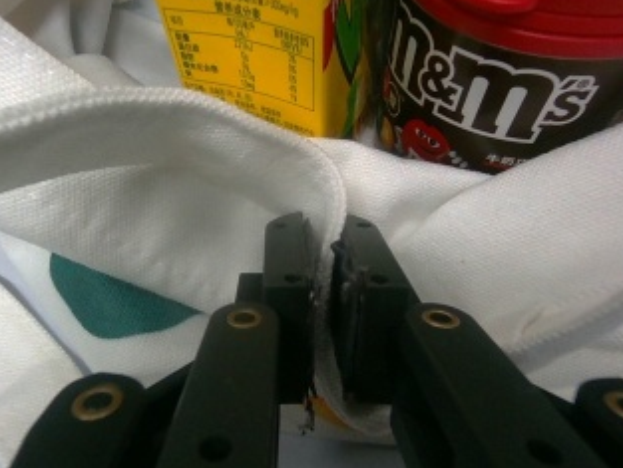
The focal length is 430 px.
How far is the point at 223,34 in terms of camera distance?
98 millimetres

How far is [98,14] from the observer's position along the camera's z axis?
0.17 m

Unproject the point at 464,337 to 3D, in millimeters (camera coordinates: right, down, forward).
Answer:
(22, 15, 64)

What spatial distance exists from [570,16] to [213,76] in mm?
77

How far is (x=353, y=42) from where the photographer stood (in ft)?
0.34

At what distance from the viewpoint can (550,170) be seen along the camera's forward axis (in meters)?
0.11

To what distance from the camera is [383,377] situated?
7.3cm

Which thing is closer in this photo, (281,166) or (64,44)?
(281,166)

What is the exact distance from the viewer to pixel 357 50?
4.26 inches

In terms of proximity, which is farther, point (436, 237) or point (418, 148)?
point (418, 148)

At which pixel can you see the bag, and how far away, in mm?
[152,164], 87 mm

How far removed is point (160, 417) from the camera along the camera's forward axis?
0.196 ft

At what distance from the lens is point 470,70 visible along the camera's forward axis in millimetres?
98

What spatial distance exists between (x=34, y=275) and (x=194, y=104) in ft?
0.24

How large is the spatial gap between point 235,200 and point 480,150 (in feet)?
0.21

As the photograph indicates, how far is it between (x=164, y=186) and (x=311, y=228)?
0.107 ft

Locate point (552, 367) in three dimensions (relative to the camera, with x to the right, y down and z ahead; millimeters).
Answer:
(51, 29, 97)

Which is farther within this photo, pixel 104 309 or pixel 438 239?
pixel 104 309
